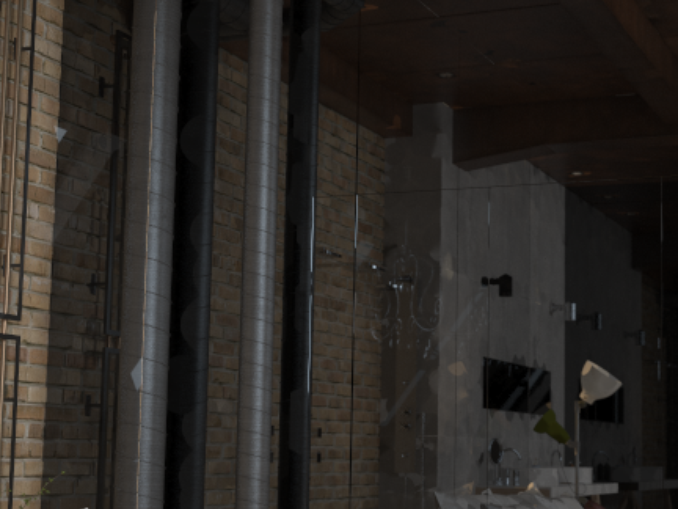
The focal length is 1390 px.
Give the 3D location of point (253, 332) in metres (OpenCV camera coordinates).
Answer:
(-0.33, 0.30, 5.38)

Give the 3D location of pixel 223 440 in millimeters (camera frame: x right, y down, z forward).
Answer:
(-466, 754, 5646)

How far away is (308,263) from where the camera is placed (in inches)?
220

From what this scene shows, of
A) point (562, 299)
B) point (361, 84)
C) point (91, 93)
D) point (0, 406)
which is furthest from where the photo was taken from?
point (361, 84)

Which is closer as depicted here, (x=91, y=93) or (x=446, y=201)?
(x=91, y=93)

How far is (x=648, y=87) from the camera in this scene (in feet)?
16.8

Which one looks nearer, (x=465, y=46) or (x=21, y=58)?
(x=21, y=58)

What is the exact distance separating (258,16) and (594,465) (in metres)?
2.19

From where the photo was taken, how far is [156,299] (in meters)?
5.61

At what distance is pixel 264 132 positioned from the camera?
5492 mm

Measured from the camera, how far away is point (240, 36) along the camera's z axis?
587 centimetres

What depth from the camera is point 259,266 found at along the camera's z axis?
17.8ft

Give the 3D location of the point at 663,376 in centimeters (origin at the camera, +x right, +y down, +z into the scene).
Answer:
(116, 44, 495)

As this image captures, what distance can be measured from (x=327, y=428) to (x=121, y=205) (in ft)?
4.31

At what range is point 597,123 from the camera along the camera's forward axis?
17.0ft

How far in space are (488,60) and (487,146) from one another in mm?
341

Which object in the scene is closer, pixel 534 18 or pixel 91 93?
pixel 91 93

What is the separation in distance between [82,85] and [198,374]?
1.59 metres

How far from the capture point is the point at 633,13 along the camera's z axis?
204 inches

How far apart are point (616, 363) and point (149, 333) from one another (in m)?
1.85

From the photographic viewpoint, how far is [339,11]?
5.70 meters

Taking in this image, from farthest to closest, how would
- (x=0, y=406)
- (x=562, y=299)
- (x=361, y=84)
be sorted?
(x=361, y=84)
(x=562, y=299)
(x=0, y=406)

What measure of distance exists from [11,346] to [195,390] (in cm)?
164
